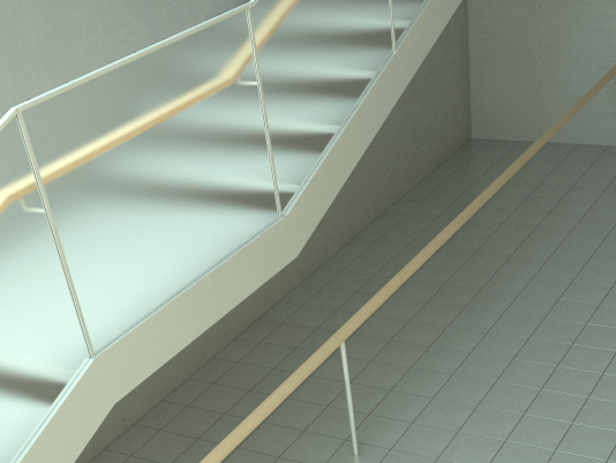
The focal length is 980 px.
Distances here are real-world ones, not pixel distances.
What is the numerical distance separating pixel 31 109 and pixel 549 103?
25.8 ft

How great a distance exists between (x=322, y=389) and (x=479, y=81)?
5.30 m

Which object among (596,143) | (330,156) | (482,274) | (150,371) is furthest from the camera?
(596,143)

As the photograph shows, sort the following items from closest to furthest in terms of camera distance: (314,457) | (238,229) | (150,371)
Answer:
(150,371) < (238,229) < (314,457)

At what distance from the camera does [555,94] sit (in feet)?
35.4

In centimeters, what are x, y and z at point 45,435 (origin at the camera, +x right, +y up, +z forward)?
(-106, -80, 392)

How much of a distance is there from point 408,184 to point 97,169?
20.7 feet

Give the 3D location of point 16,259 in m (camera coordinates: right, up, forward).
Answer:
(-1.09, -0.11, 3.81)

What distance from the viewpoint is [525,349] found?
7042mm

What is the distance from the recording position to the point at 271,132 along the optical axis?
5.23 metres

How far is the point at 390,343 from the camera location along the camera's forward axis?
738 centimetres

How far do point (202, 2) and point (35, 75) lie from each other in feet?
5.34

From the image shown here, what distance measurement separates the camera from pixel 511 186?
9985 mm

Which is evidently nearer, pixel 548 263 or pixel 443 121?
pixel 548 263

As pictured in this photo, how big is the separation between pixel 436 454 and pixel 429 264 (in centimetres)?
281

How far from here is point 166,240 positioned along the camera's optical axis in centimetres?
456

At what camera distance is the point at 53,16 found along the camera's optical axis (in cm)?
607

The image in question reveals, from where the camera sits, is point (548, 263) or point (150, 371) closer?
point (150, 371)

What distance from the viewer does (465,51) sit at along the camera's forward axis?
11.1 meters

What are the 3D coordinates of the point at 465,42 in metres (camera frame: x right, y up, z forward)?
(1.63, 1.86, 11.02)

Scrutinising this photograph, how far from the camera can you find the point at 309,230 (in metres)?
5.58

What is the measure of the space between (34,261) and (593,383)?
4.04 meters

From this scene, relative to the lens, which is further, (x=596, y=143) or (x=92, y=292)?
(x=596, y=143)
